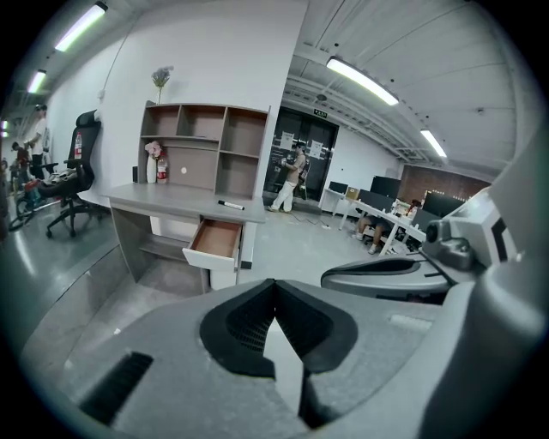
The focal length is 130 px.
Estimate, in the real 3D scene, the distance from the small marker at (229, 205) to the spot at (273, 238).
127 centimetres
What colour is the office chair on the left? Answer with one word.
Black
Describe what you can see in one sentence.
A wide-angle view of an office or lab shows a grey desk with shelves and an open drawer, a black office chair to the left, and a person standing near dark doors in the background.
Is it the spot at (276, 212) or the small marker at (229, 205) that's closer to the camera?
the small marker at (229, 205)
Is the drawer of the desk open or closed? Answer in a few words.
It is open.
